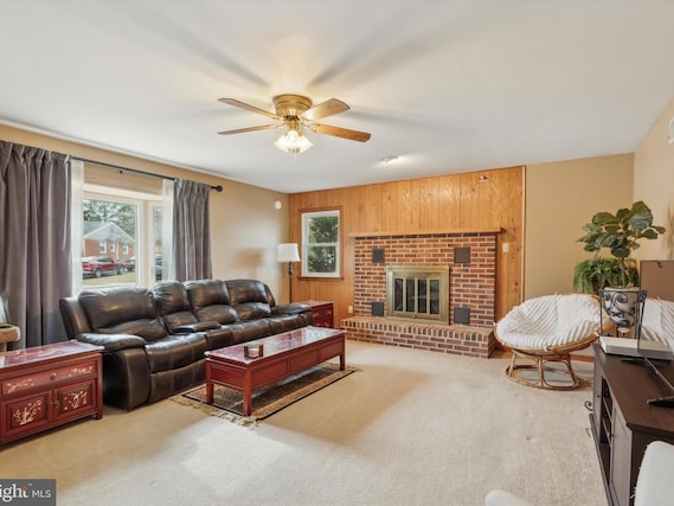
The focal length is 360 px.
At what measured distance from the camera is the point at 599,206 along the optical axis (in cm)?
406

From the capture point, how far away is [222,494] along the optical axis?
1.87m

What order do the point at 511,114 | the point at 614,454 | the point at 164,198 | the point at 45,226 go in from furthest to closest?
the point at 164,198, the point at 45,226, the point at 511,114, the point at 614,454

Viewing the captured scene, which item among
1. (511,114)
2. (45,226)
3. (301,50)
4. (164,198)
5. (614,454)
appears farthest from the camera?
(164,198)

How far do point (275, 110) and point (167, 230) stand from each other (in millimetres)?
2639

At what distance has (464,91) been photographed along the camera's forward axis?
2.49 meters

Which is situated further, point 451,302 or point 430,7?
point 451,302

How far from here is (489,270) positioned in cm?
470

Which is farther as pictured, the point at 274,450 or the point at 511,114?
the point at 511,114

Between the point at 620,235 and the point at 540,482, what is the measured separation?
6.48ft

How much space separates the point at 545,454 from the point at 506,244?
118 inches

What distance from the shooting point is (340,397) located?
3.10 m

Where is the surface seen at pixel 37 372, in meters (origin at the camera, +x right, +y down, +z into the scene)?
(-2.00, 0.80, 2.50)

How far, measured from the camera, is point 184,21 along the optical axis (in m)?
1.81

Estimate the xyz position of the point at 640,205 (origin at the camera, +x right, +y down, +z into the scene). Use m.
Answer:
(2.26, -0.35, 2.57)

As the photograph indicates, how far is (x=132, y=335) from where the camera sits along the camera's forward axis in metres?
3.13

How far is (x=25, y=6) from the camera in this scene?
1.74 meters

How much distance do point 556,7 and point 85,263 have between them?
15.2 feet

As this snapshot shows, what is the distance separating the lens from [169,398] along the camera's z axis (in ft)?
10.4

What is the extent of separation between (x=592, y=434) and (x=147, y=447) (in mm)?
2959

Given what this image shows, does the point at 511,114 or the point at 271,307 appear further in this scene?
the point at 271,307

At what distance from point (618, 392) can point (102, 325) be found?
384 cm

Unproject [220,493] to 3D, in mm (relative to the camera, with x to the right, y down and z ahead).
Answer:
(-596, 1243, 1884)
